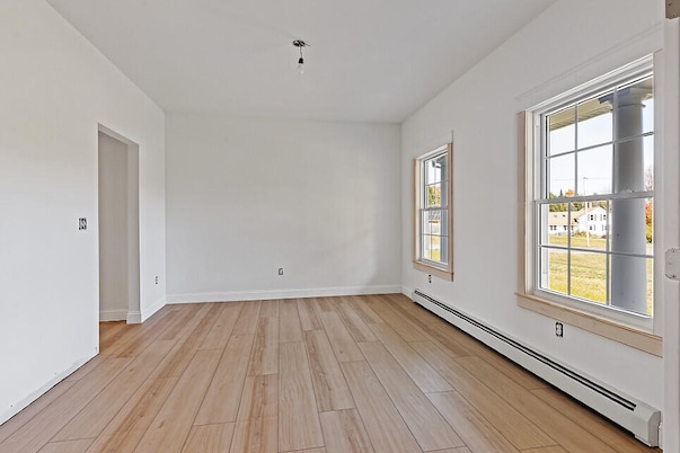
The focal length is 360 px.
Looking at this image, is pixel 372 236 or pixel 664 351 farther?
pixel 372 236

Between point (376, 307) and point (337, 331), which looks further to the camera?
point (376, 307)

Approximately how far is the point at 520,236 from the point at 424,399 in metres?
1.48

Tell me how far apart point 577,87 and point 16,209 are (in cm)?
363

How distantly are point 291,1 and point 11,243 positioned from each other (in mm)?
2357

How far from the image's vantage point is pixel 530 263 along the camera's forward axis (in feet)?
9.26

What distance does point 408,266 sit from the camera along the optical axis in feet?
18.0

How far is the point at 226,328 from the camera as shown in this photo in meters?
3.97

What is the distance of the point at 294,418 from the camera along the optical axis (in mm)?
2133

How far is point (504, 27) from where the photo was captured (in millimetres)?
2795

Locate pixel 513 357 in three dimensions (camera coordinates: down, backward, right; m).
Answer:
(1.05, -2.86, 1.39)

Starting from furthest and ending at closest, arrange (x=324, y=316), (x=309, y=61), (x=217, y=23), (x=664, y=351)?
(x=324, y=316)
(x=309, y=61)
(x=217, y=23)
(x=664, y=351)

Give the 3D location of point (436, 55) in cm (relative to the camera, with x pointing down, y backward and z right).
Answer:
(-159, -331, 90)

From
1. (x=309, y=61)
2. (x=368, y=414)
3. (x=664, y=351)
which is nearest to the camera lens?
(x=664, y=351)

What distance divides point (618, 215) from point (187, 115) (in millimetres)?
5115

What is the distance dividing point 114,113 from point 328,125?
2.88 metres

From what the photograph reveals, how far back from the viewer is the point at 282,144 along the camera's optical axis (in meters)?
5.40

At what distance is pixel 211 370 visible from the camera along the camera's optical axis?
2863 mm

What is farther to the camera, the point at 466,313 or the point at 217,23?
the point at 466,313

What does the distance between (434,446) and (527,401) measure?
83 cm

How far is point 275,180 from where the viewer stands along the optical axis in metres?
5.38

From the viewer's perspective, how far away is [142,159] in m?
4.26

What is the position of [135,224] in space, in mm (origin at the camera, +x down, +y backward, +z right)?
(-21, -4159, -2347)
